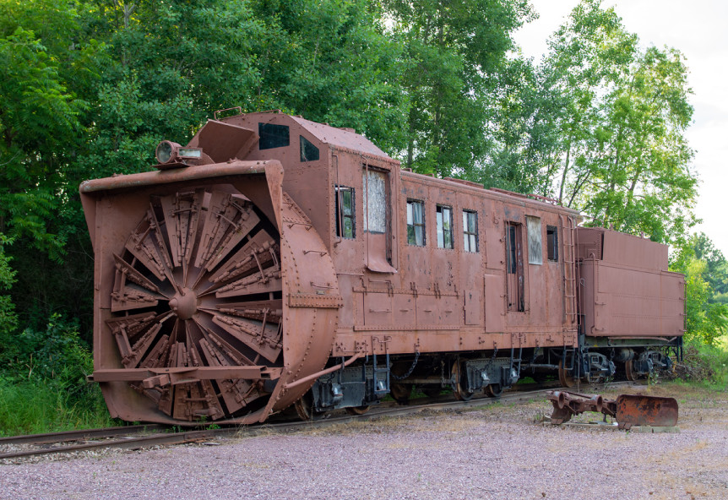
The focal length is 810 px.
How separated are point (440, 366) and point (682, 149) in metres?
27.2

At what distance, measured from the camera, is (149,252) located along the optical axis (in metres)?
11.1

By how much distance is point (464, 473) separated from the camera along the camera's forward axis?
7673 mm

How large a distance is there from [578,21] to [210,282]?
30.1 metres

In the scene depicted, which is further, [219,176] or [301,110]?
[301,110]

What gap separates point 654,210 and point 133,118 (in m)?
26.2

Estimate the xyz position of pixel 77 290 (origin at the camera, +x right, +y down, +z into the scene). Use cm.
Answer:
(-585, 84, 1646)

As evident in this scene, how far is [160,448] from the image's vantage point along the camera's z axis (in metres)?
9.10

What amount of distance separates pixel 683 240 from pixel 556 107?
915cm

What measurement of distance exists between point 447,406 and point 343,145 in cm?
520

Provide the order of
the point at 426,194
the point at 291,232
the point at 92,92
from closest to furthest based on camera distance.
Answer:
the point at 291,232 → the point at 426,194 → the point at 92,92

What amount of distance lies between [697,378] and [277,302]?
15.4 metres

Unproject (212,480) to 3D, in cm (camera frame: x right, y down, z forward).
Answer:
(-136, 206, 720)

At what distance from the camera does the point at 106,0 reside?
16674 millimetres

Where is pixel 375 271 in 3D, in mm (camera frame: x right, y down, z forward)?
(160, 303, 11340)

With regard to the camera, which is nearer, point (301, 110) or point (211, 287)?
point (211, 287)

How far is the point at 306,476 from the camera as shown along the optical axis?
7.41 m

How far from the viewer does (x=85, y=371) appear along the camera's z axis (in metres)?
13.4

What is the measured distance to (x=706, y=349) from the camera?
94.0 ft

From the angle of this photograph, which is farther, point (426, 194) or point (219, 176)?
point (426, 194)

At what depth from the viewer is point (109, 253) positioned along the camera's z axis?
11.5 m

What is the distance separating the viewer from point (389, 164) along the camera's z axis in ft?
39.3

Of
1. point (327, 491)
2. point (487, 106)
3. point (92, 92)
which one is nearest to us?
point (327, 491)
